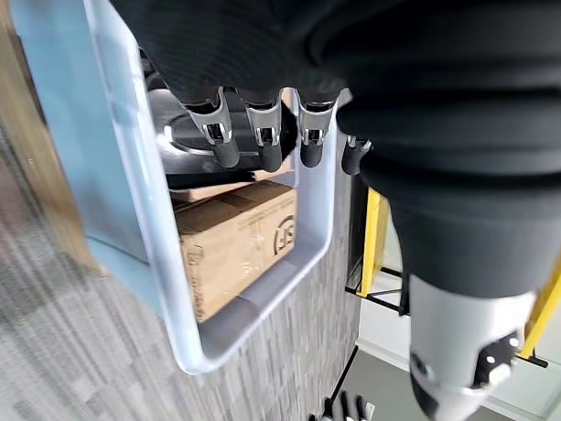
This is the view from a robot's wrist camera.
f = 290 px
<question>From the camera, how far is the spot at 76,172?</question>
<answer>Roughly 431 mm.</answer>
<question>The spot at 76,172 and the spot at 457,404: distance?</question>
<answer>Roughly 509 mm.</answer>
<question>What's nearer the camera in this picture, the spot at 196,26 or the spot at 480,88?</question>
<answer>The spot at 480,88.</answer>
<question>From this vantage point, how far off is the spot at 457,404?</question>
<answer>Roughly 70 mm.</answer>
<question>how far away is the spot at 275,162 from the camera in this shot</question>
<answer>Roughly 179 mm.</answer>
